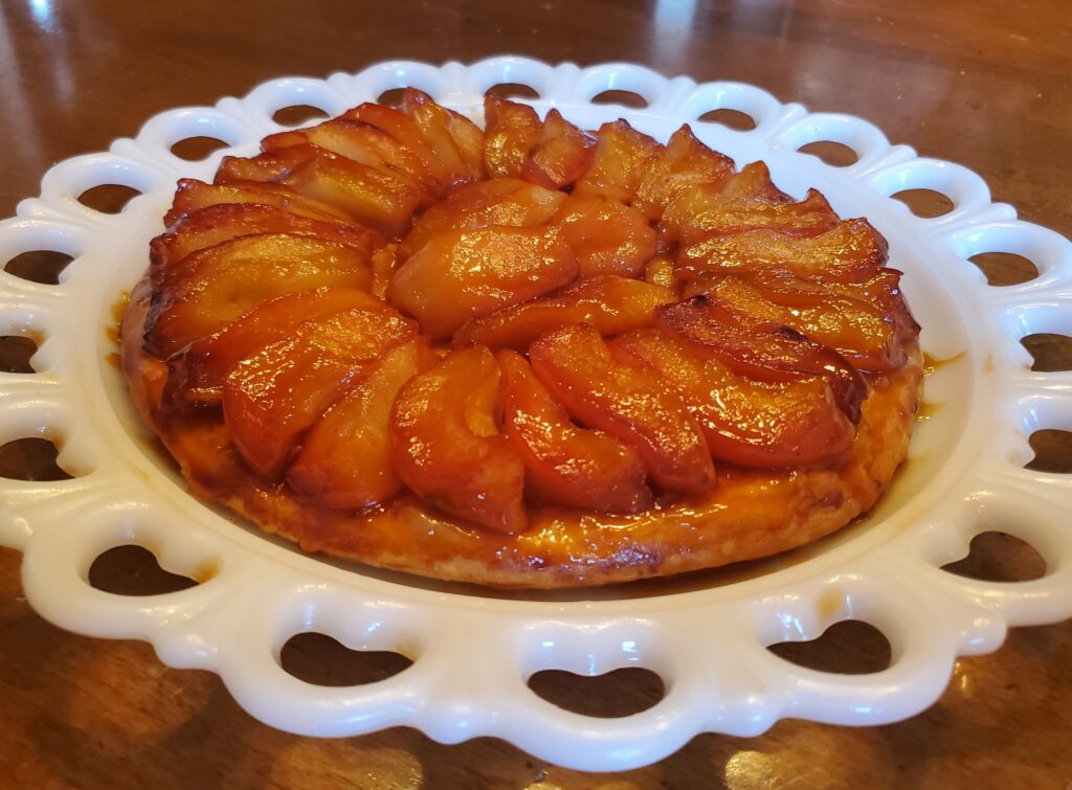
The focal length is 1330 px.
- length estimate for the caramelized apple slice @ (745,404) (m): 0.071
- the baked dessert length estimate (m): 0.230
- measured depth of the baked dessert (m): 0.394
